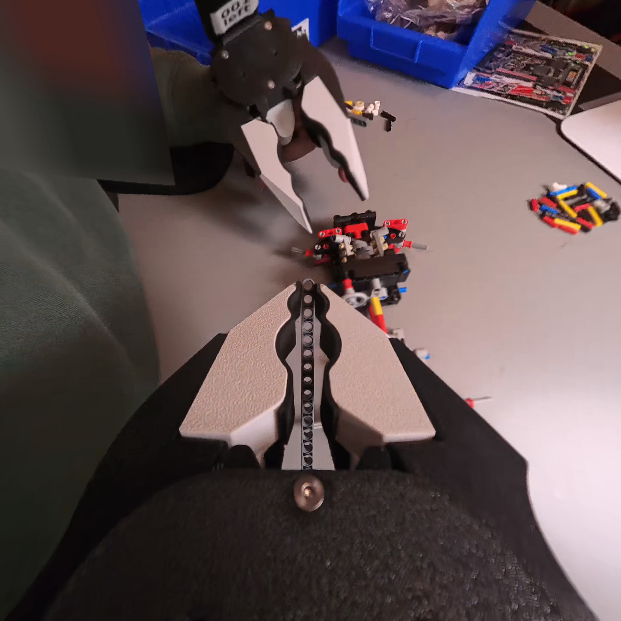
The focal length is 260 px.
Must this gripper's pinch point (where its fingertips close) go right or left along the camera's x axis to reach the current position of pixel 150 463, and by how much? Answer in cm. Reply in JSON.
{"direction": "left", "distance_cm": 3.5}

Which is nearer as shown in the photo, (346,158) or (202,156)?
(346,158)

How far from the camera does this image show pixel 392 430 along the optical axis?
0.212ft

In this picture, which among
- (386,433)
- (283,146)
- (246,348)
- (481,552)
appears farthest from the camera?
(283,146)

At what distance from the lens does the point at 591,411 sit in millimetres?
201

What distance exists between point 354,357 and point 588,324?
27.0cm

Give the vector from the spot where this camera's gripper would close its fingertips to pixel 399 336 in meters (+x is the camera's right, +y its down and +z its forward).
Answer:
(0.076, 0.036, 0.071)

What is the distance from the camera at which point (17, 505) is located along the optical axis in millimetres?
127

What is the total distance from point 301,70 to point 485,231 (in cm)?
23.1

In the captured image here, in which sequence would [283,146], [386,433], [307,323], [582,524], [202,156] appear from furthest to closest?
1. [202,156]
2. [283,146]
3. [582,524]
4. [307,323]
5. [386,433]

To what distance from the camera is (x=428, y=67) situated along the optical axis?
36.5 centimetres

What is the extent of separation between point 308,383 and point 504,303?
21.0 centimetres

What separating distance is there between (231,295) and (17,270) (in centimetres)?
14.5

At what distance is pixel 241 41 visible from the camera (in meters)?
0.204

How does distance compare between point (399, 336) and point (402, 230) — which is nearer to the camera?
point (399, 336)

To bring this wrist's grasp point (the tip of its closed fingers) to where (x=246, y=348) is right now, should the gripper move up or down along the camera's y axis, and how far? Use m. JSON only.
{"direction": "down", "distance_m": 0.027}

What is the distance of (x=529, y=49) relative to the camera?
0.405 m

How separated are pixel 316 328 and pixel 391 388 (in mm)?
169

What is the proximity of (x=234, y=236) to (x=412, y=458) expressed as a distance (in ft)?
0.937

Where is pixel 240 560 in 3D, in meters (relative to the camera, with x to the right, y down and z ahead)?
(-0.011, 0.040, 0.041)

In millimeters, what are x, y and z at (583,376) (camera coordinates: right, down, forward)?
(222, 54, 211)

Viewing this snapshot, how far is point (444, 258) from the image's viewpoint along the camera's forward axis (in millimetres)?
266

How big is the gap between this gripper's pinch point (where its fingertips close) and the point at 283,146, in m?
0.196

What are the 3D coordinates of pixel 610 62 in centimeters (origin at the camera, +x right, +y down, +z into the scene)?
(43.6, -36.0, 37.9)

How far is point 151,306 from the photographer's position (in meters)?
0.265

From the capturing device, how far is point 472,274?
256mm

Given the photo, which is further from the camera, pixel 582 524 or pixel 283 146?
pixel 283 146
